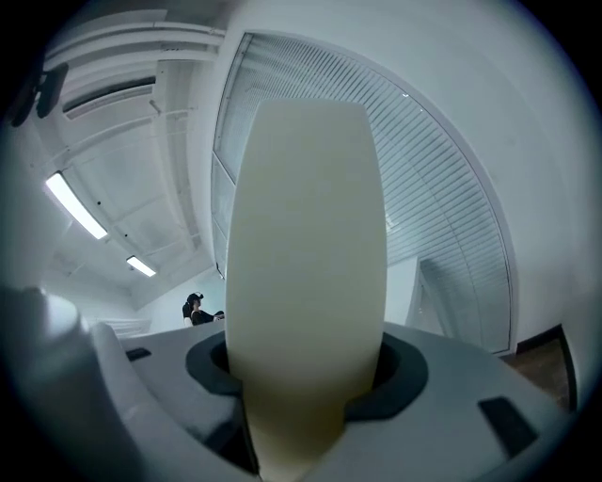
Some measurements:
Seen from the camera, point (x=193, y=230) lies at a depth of 348 cm.
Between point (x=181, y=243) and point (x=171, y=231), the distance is 67 cm.
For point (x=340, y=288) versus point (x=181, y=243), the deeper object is point (x=181, y=243).
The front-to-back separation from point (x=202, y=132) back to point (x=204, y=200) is 77 cm.
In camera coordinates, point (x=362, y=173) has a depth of 7 cm.
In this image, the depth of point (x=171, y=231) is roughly 294 cm.
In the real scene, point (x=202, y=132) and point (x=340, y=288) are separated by 206 cm, point to point.
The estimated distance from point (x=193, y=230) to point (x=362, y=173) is 464 cm.
